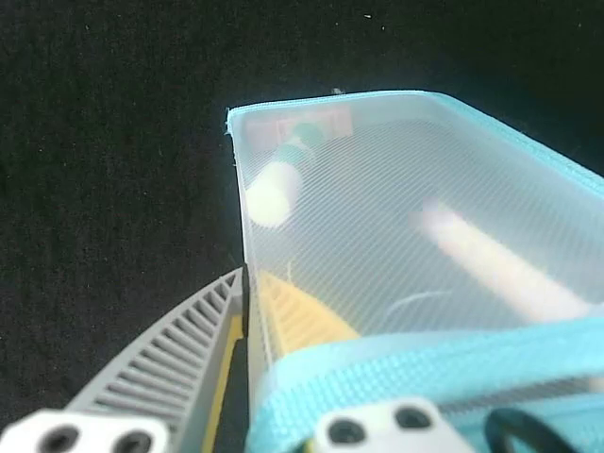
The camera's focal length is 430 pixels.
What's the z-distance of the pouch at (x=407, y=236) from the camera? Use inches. 8in
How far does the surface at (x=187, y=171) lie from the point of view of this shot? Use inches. 10in
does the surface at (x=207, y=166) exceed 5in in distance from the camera yes
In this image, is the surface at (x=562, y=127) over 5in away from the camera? yes
